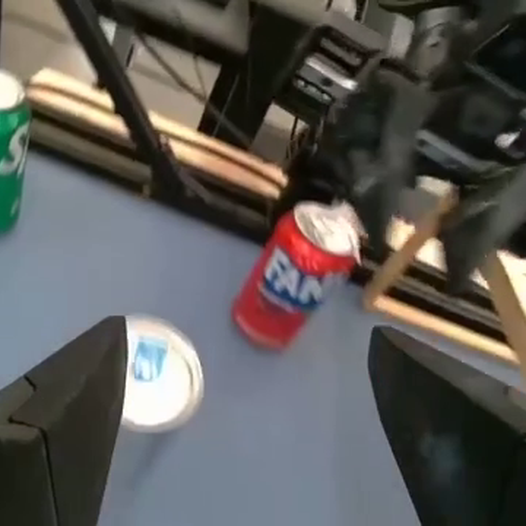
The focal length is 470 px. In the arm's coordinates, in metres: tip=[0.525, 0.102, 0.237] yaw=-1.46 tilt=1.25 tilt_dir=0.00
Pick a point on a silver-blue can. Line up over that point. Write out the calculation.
Silver-blue can: pixel (154, 377)
Where the gripper would land: below the image
Gap right in the image ≈ -0.005 m
Gap up in the image ≈ 0.051 m
Image right, in the arm's axes = (cos(yaw), sin(yaw)) = (cos(-1.46), sin(-1.46)) = (0.111, -0.994)
Image up, in the arm's axes = (-sin(yaw), cos(yaw)) = (0.994, 0.111)
Move = gap right × image right + gap up × image up = -0.005 × (0.111, -0.994) + 0.051 × (0.994, 0.111) = (0.050, 0.011) m
Target = tip + move = (0.525, 0.102) + (0.050, 0.011) = (0.575, 0.113) m
Distance to move = √(0.050² + 0.011²) = 0.051 m
Already lined up (within 0.02 m)? 0.051 ≥ 0.02, so no
